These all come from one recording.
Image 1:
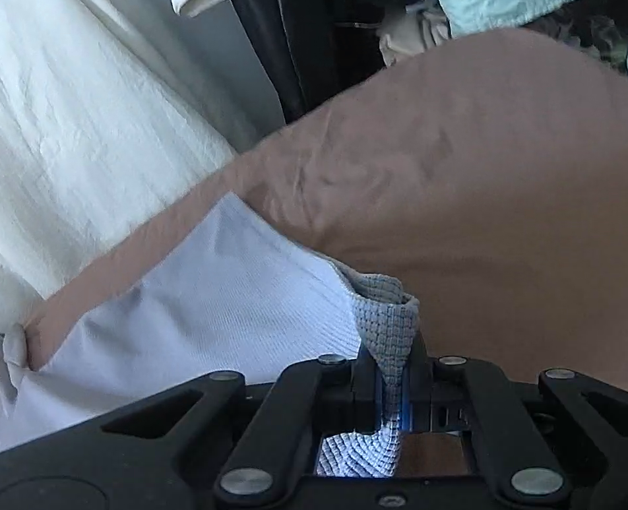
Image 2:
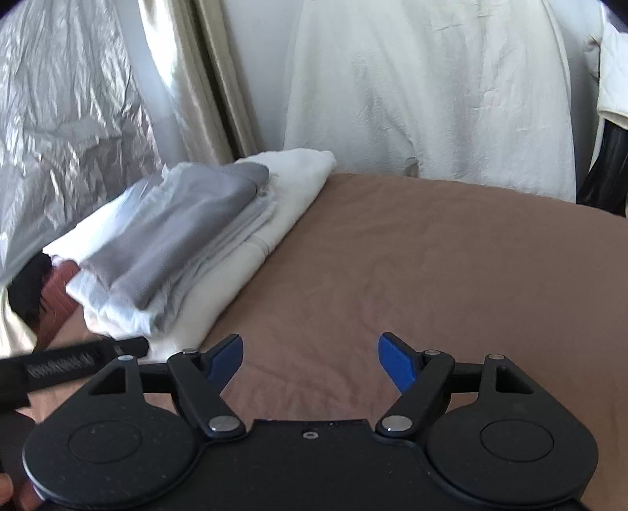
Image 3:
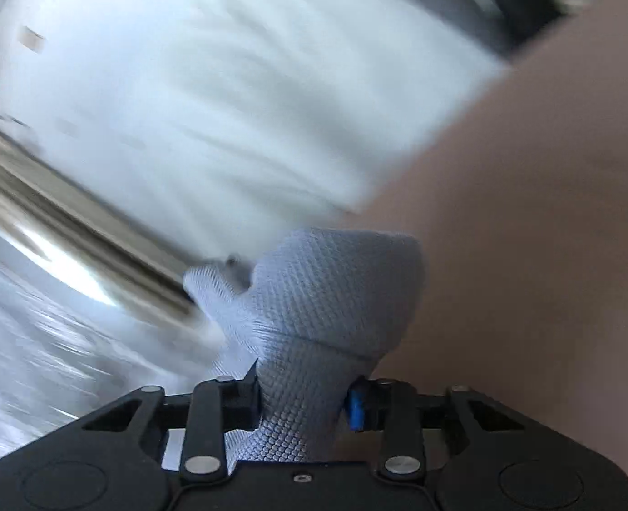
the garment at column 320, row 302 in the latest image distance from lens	4.3 inches
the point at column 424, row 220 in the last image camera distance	13.5 inches
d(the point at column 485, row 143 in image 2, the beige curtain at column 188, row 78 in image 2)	36.4 inches
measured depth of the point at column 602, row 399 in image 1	3.0 inches
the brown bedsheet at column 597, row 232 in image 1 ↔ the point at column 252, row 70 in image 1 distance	35.4 inches
